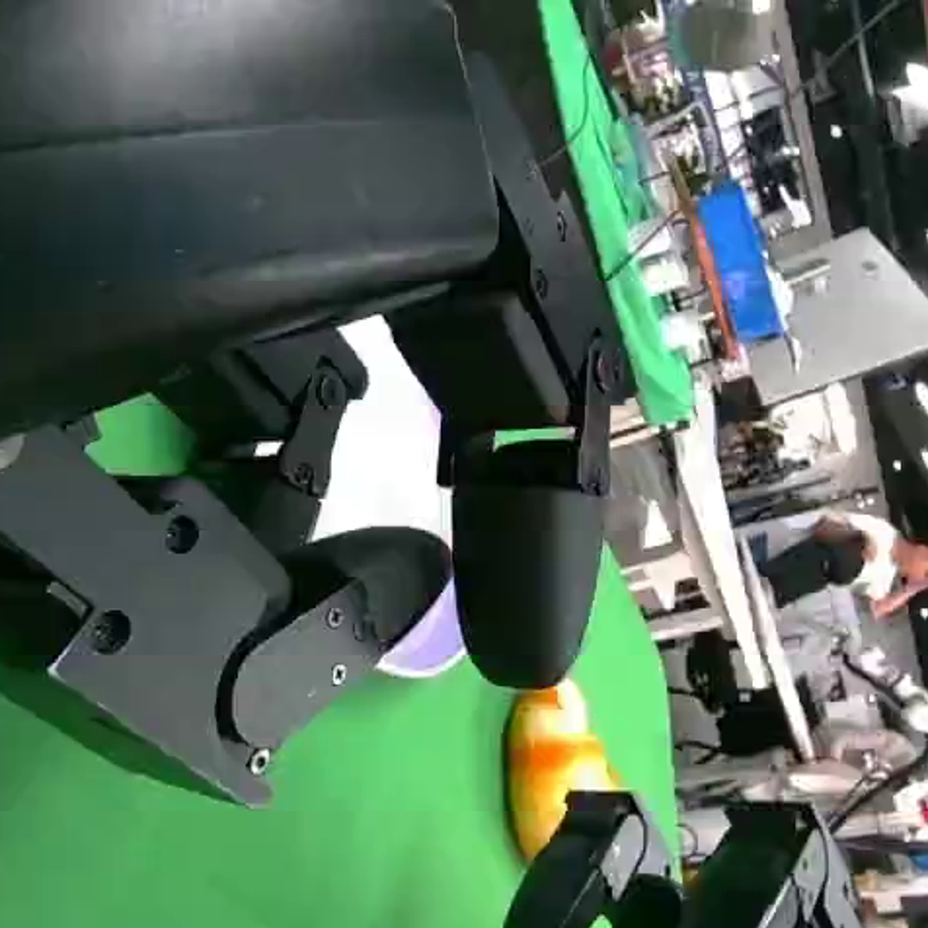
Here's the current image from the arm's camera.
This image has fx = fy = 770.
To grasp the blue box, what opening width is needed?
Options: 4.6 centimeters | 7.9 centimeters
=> 7.9 centimeters
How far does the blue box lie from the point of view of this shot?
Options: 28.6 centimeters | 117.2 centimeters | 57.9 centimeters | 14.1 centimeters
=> 117.2 centimeters
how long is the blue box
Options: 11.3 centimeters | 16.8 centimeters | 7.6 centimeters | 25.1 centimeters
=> 25.1 centimeters
